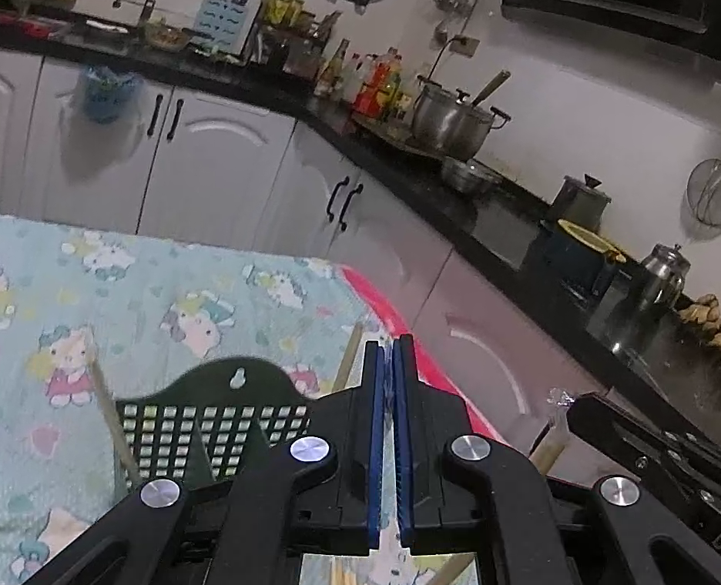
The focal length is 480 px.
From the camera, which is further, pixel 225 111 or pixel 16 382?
pixel 225 111

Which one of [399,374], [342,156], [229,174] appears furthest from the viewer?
[229,174]

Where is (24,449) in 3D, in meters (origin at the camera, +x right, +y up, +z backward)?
(-0.285, -0.141, -0.314)

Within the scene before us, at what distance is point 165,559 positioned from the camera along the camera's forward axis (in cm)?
5.7

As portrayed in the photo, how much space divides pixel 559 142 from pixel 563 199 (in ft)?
1.035

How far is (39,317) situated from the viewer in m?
0.446

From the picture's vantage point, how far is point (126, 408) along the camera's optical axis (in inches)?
11.25

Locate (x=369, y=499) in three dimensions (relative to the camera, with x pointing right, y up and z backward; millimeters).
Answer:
(1, -35, -74)

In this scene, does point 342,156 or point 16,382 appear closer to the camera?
point 16,382

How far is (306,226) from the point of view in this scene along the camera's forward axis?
131.5 cm

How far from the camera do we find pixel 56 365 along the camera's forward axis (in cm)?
40.8

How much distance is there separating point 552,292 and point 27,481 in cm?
69.6

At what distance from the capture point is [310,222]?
4.256 ft

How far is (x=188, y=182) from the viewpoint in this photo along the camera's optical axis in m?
1.369

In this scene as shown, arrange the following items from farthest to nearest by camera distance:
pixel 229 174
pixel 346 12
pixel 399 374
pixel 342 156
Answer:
pixel 346 12 → pixel 229 174 → pixel 342 156 → pixel 399 374

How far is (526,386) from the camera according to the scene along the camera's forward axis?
2.265 ft

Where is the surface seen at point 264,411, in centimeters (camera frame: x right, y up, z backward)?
(-7.2, -9.0, -34.5)

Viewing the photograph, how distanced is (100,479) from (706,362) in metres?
0.909

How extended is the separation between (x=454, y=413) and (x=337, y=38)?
79.32 inches

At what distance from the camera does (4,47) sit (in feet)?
2.867

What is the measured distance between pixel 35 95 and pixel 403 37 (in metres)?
1.524

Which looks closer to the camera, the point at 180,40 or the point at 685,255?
the point at 685,255

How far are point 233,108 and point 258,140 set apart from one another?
135 millimetres
